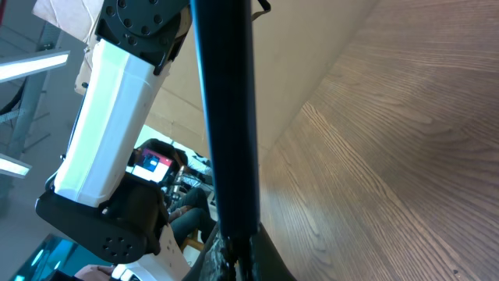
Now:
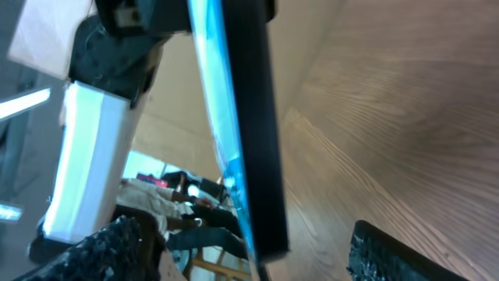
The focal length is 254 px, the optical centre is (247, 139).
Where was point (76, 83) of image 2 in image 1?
[102, 41]
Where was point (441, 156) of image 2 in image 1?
[464, 170]
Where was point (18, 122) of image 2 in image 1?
[35, 80]
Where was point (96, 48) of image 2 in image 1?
[128, 5]
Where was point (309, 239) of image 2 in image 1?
[309, 235]
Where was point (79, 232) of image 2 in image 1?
[87, 193]
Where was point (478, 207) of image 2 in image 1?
[498, 228]
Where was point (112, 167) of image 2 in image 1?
[128, 132]
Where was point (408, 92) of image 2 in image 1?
[437, 100]
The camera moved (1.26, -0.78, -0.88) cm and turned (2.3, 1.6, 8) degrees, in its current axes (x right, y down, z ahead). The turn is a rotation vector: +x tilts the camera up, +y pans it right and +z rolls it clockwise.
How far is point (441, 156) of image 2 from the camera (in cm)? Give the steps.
In image 1: (464, 170)
Lens distortion: small
With the camera's turn undone = (464, 170) rotated by (-2.3, -1.6, -8) degrees = (456, 150)
Disparity in x = 456 - 441 = 15 px
Pixels from centre = 456 - 247 = 209 px
Depth = (focal length * move right - pixels from centre * move ahead) / disparity = (254 * 1.26 - 209 * (-0.88)) / 15 = (320.04 - (-183.92)) / 15 = 503.96 / 15 = 33.6 cm
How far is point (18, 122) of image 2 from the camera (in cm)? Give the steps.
In image 1: (35, 80)
Lens distortion: small
With the camera's turn undone = (35, 80) rotated by (-2.3, -1.6, -8) degrees = (18, 120)
Disparity in y = 120 - 122 = -2 px, too small to triangulate
Estimated depth: about 298.6 cm
